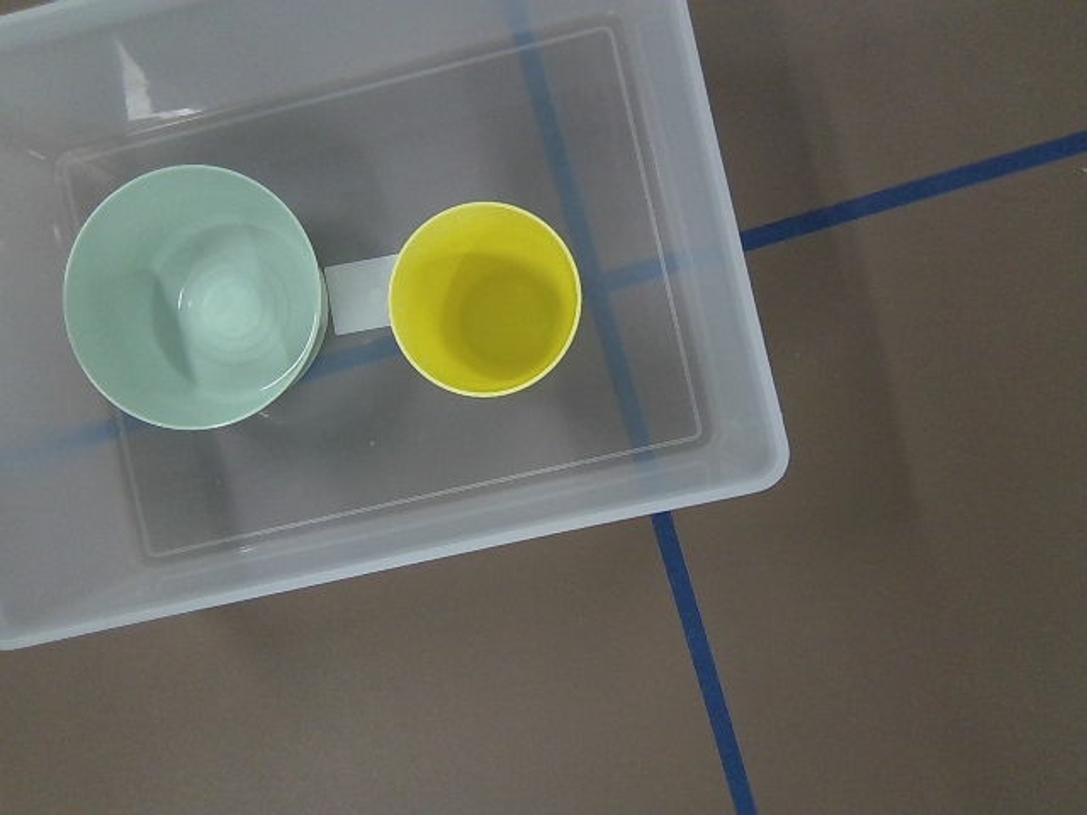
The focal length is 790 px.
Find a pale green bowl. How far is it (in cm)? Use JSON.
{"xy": [194, 284], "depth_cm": 40.0}
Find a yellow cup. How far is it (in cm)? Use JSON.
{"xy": [484, 287], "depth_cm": 38.9}
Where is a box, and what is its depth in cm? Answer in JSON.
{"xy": [379, 114], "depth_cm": 39.6}
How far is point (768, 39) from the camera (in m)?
0.39
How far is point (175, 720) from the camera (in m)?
0.40
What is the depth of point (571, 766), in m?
0.39
